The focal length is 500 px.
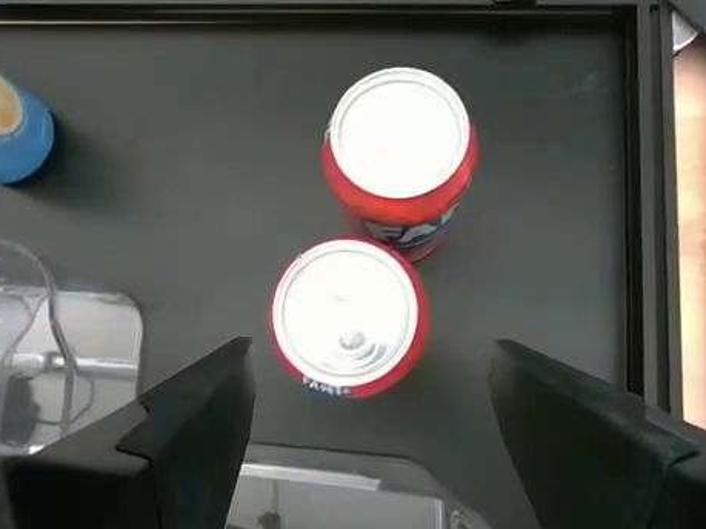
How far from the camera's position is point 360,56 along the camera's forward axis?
1.126 feet

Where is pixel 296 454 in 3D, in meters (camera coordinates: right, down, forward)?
(-0.035, 0.115, 0.300)

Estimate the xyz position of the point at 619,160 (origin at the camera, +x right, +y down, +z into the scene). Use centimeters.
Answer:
(16.6, -6.5, 31.9)

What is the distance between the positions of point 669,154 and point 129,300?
34.5cm

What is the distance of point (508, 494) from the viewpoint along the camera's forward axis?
289 mm

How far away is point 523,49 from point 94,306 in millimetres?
333

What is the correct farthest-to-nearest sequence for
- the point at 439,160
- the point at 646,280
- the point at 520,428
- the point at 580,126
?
the point at 580,126
the point at 646,280
the point at 439,160
the point at 520,428

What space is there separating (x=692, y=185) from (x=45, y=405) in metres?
0.43

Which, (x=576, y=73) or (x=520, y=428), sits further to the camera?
(x=576, y=73)

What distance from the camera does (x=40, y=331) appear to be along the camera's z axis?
0.32 metres

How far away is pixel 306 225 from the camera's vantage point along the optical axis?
32.4cm

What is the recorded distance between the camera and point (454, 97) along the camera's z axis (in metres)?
0.20

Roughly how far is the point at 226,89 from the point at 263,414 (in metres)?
0.22

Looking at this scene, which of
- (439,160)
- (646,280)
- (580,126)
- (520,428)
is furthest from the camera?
(580,126)

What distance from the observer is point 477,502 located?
11.40 inches

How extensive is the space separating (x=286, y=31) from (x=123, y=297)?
0.709 feet

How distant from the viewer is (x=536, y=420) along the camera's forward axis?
89 millimetres

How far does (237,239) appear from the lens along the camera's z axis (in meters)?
0.33

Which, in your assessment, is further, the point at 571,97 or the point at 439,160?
the point at 571,97

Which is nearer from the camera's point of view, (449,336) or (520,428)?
(520,428)

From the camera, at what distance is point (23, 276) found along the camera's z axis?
328 millimetres

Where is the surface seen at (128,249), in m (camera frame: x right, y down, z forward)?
(-0.152, -0.010, 0.328)

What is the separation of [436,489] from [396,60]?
276 millimetres
